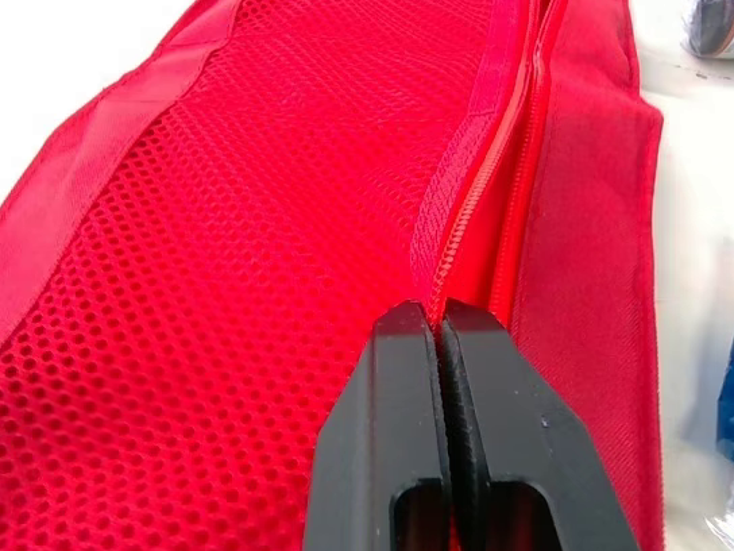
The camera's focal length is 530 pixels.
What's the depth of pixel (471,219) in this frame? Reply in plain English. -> The estimated depth of pixel (471,219) from the camera is 4.3 inches.
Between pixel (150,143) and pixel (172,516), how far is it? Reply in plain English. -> Measured in 3D, the distance from pixel (172,516) to pixel (150,143) is 4.0 inches.
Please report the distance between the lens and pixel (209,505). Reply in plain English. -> Measured from the camera, pixel (209,505) is 4.2 inches away.
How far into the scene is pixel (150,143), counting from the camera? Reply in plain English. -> Pixel (150,143) has a depth from the camera of 6.1 inches.
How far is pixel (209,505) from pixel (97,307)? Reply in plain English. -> The distance from pixel (209,505) to pixel (97,307) is 2.2 inches.
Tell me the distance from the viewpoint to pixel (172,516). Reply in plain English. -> The camera is separated from pixel (172,516) by 4.1 inches.
